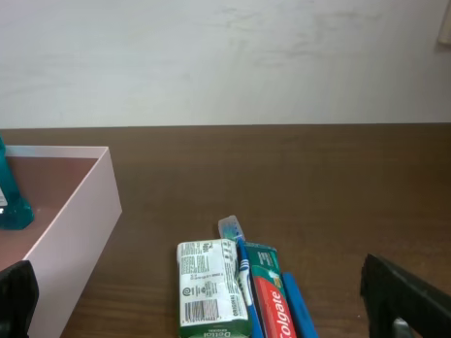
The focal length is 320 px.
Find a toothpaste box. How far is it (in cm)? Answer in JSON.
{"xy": [277, 321], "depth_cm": 24.1}
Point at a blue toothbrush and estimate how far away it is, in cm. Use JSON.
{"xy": [230, 229], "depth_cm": 34.5}
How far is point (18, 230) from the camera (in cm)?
37.9
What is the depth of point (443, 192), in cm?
40.0
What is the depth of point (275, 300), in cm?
25.8
